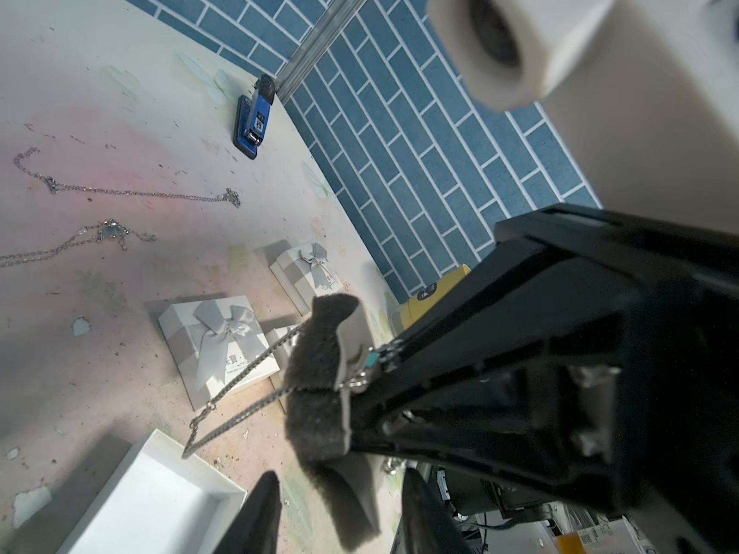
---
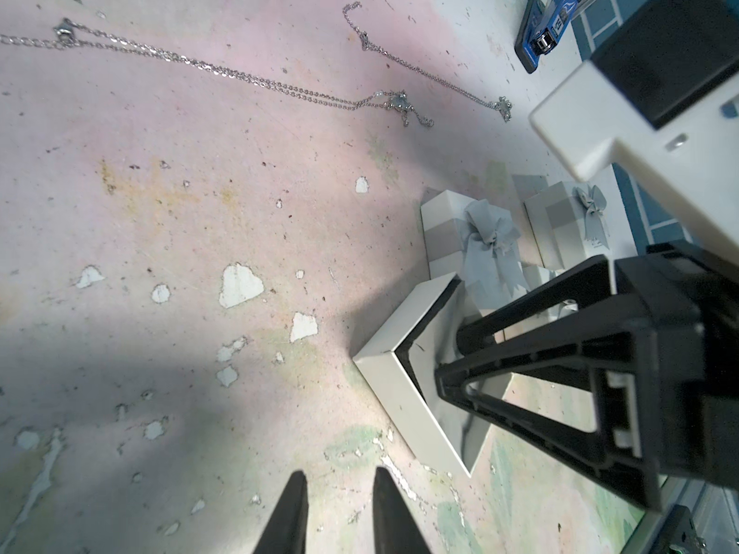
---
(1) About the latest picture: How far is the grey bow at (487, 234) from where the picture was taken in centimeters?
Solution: About 21.4 centimetres.
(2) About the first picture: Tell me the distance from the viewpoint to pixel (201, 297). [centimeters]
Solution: About 26.7 centimetres.
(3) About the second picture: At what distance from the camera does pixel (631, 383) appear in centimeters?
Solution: About 10.0 centimetres.
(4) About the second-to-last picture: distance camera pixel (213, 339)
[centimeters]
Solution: About 22.9 centimetres.
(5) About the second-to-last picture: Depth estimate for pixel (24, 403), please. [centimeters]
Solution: About 14.3 centimetres.
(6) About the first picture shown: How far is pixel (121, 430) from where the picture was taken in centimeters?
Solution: About 17.2 centimetres.
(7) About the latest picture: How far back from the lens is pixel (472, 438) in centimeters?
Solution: About 16.5 centimetres.
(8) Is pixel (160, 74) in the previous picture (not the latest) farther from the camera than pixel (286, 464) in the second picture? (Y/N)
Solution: Y.
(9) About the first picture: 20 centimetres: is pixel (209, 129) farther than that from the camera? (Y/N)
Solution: Y.
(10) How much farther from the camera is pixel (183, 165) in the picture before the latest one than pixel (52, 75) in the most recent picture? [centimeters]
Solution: 22.3 centimetres.
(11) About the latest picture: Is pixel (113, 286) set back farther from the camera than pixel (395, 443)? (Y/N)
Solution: N.
